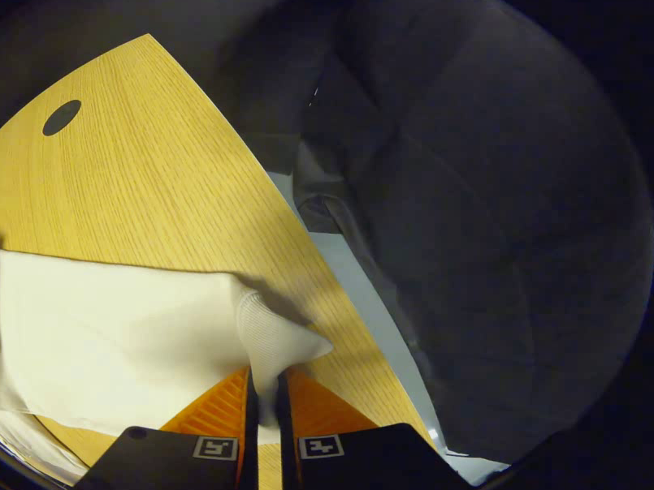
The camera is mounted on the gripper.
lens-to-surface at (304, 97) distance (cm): 58.2
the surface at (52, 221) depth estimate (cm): 12.0
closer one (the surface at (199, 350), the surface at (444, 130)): surface at (199, 350)
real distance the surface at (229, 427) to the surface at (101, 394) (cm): 13.1
